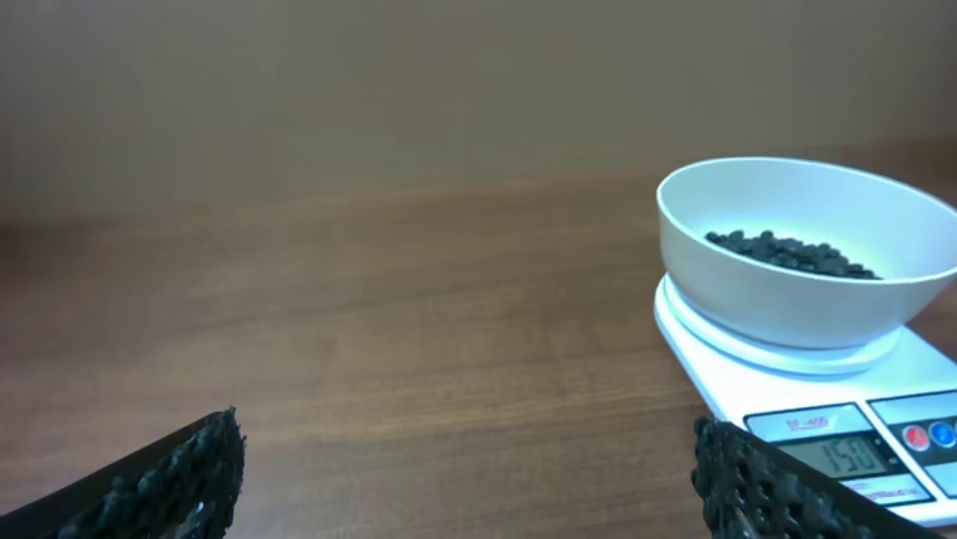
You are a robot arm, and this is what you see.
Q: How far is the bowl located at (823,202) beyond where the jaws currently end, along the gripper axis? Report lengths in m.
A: 0.264 m in the pointing direction.
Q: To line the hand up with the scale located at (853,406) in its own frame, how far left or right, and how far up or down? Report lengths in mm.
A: Move the gripper 208 mm to the right and 113 mm down.
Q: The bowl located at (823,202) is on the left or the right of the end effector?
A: That's right.
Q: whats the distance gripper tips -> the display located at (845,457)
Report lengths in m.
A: 0.251 m away.
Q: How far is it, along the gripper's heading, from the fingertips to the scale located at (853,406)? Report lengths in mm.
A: 137 mm more.
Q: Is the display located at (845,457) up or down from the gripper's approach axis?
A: Go down.
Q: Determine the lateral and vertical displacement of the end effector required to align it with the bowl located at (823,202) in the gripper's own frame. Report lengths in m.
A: To center the bowl located at (823,202) on the tool axis, the gripper moves 0.248 m to the right and 0.037 m down.
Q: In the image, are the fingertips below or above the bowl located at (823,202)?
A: In the image, the fingertips are below the bowl located at (823,202).
